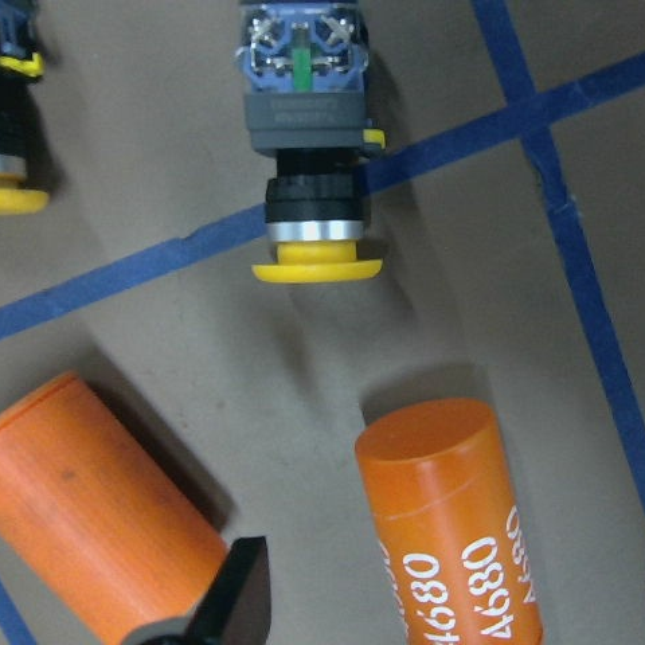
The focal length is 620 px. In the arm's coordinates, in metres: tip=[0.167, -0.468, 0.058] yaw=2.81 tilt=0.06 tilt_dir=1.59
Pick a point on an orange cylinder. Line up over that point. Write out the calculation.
Orange cylinder: pixel (433, 462)
Going straight down, the gripper lands at: (446, 507)
Offset right in the picture ≈ -0.004 m
Offset up in the picture ≈ 0.014 m
Picture right, in the arm's axes = (cos(yaw), sin(yaw)) = (cos(2.81), sin(2.81)) = (-0.946, 0.326)
Picture up, in the arm's axes = (-sin(yaw), cos(yaw)) = (-0.326, -0.946)
Move = offset right · picture right + offset up · picture up = -0.004 · (-0.946, 0.326) + 0.014 · (-0.326, -0.946) = (-0.001, -0.015) m
Target = tip + move = (0.167, -0.468) + (-0.001, -0.015) = (0.166, -0.483) m
Distance to move = √((-0.001)² + (-0.015)²) = 0.015 m
Lined up before moving (within 0.02 m)? 0.015 < 0.02, so yes
